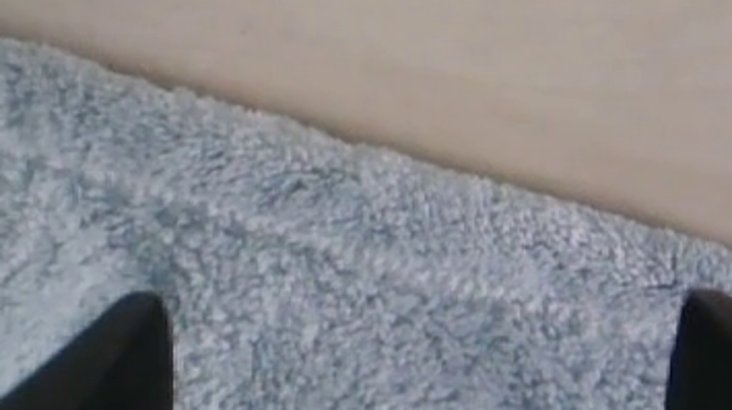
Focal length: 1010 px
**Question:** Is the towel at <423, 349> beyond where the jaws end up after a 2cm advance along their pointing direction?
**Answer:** yes

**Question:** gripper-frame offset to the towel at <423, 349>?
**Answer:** right: 0.1cm / down: 3.2cm / forward: 4.9cm

